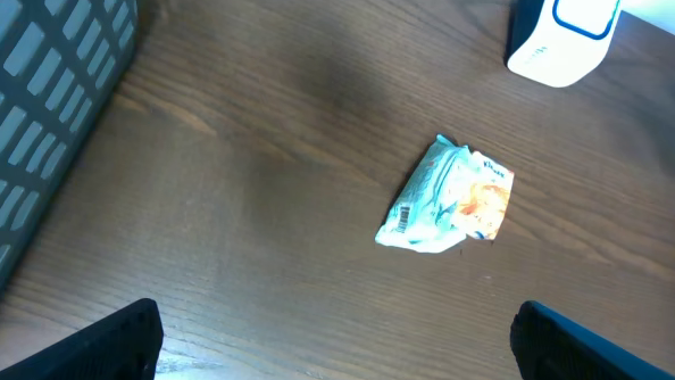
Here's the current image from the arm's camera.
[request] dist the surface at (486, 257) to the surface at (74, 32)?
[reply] 38.1 centimeters
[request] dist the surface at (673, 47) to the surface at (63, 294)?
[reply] 76.5 centimeters
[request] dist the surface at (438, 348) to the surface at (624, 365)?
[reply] 31.2 centimeters
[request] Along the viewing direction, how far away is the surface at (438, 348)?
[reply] 34.6 centimeters
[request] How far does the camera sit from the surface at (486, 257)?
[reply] 37.6 centimeters
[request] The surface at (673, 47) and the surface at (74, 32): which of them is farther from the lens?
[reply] The surface at (673, 47)
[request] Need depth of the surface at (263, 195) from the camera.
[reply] 33.3 centimeters
